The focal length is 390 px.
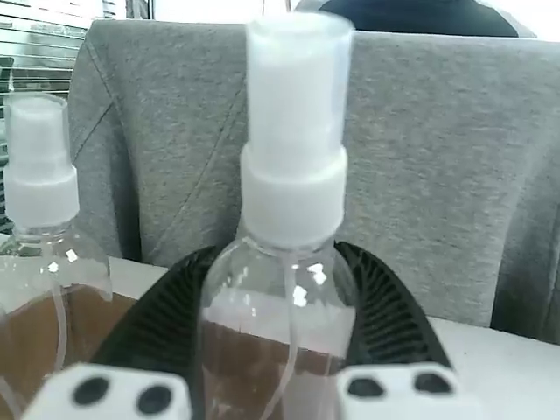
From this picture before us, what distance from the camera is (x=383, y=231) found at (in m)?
0.264

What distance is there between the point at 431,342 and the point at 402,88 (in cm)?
17.8

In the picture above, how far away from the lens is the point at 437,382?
7.7 centimetres

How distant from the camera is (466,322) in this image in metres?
0.275

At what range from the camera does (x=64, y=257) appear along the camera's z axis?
0.150 meters

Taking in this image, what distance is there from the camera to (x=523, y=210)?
0.251 m

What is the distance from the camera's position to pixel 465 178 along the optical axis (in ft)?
0.769

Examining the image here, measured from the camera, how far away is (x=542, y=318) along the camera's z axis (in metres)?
0.279

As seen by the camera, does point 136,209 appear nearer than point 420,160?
No

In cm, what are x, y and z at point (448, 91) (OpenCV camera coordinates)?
(9.1, -6.8, 22.5)

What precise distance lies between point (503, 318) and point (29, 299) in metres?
0.295

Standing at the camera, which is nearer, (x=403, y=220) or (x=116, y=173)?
(x=403, y=220)

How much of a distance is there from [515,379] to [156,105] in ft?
1.013

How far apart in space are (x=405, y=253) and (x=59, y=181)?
207 mm

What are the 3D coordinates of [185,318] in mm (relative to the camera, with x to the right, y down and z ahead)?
(-25, 26, 97)

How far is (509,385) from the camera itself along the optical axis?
0.754 ft

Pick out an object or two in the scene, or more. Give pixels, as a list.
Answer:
- capped bottle (293,175)
